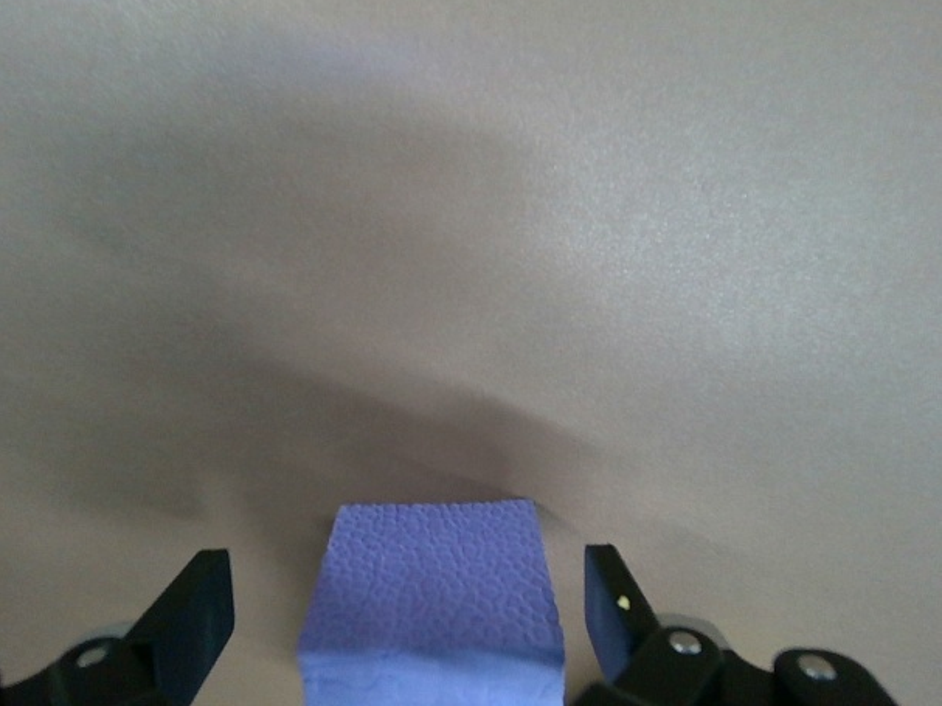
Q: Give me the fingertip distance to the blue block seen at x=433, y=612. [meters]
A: 0.025 m
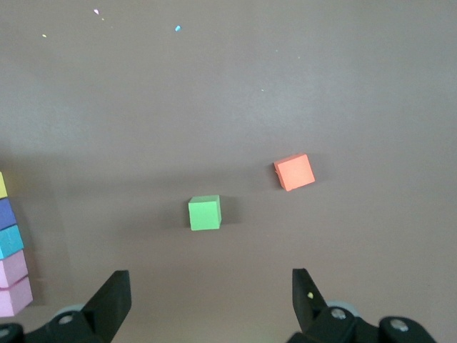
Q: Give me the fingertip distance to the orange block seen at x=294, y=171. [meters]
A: 0.425 m
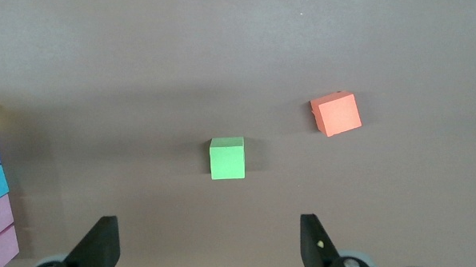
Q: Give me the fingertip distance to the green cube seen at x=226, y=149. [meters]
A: 0.377 m
